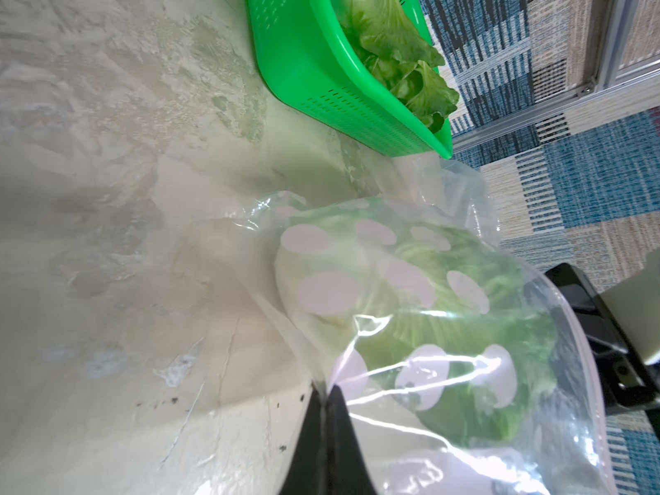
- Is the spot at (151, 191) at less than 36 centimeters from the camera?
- yes
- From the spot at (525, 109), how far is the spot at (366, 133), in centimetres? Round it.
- Roughly 65 centimeters in a straight line.
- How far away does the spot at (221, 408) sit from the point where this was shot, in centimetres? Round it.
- The spot at (221, 408) sits about 17 centimeters away.
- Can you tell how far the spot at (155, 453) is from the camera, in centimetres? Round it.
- The depth is 14 centimeters.
